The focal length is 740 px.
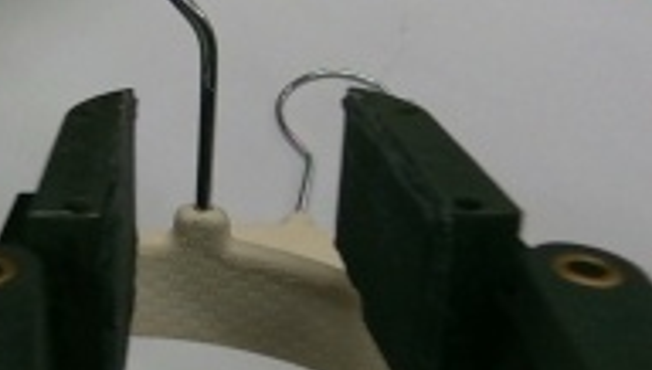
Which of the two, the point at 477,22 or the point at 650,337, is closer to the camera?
the point at 650,337

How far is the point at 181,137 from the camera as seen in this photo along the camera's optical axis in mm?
276

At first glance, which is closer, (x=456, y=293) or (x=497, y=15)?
(x=456, y=293)

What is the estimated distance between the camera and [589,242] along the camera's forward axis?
0.263 meters

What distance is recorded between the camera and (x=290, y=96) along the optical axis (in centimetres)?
29.4

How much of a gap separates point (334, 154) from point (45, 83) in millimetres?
121

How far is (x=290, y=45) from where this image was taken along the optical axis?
314mm

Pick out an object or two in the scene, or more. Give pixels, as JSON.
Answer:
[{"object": "chrome hook", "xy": [208, 100]}, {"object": "hanger", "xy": [232, 252]}]

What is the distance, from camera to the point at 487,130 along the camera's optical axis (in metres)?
0.291

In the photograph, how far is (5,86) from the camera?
28.4 cm

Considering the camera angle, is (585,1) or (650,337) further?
(585,1)

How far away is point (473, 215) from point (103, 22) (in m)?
0.273

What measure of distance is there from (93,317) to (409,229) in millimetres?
35

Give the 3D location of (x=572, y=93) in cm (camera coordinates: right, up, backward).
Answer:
(9.4, 3.7, -30.8)

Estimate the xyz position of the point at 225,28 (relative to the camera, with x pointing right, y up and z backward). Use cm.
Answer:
(-4.4, 6.9, -31.8)

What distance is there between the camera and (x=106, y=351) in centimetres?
7.6

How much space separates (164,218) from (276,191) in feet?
0.134

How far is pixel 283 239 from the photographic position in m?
0.237
